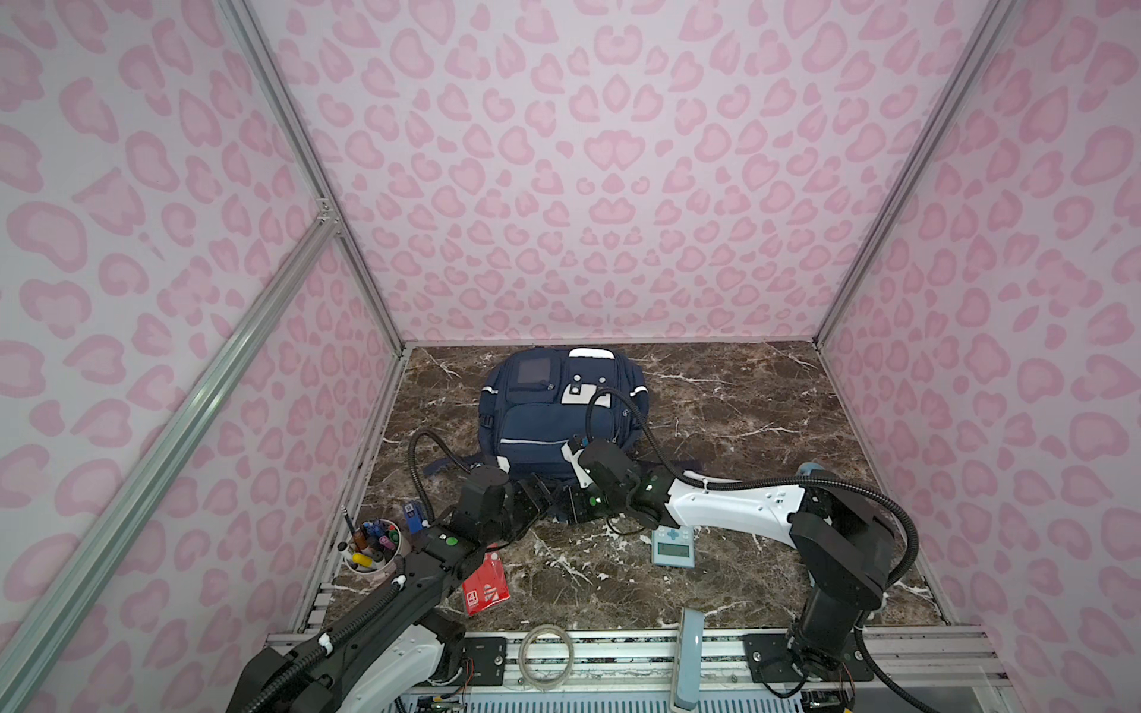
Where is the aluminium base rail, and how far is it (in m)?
(603, 659), 0.758 m
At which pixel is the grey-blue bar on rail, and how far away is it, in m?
(693, 620), 0.756 m
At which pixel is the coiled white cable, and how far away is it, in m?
(552, 628), 0.767 m
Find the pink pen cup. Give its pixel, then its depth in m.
(368, 541), 0.744 m
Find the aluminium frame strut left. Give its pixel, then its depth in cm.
(211, 382), 63.9 cm
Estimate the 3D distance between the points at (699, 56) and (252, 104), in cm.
76.8
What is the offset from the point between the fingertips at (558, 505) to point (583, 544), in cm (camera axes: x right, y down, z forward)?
4.8, 8.9, 4.0
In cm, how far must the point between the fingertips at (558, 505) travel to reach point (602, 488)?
18.4
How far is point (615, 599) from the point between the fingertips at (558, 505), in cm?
19.7
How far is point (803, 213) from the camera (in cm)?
98.8
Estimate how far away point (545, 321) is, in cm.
121.9
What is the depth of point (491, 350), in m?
1.223
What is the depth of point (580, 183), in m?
0.941
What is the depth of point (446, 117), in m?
0.843
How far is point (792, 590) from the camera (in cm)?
82.2
